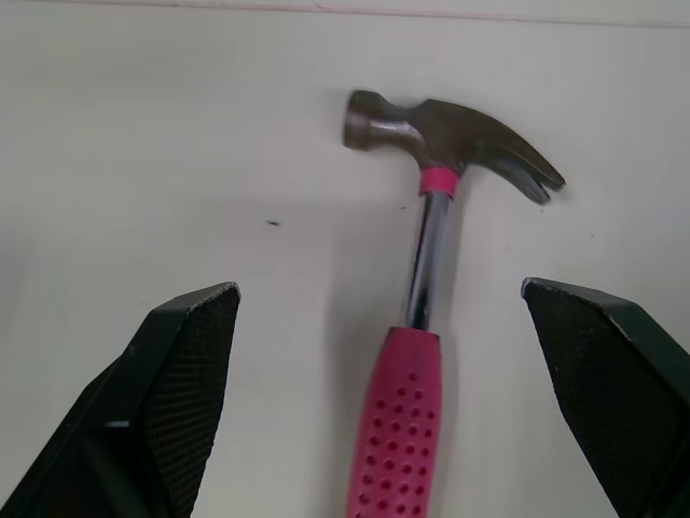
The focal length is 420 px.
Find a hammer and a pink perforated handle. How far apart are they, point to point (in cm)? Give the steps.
Hammer: at (449, 137), depth ~ 13.8 cm
Pink perforated handle: at (394, 459), depth ~ 11.0 cm
Difference across the image ~ 9.5 cm
Depth difference = 13.8 - 11.0 = 2.8 cm
Straight-line distance = sqrt(difference across the image**2 + depth difference**2) = sqrt(9.5**2 + 2.8**2) = 9.9 cm
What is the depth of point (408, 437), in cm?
11.2
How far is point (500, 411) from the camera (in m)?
0.12
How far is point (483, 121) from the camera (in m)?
0.14
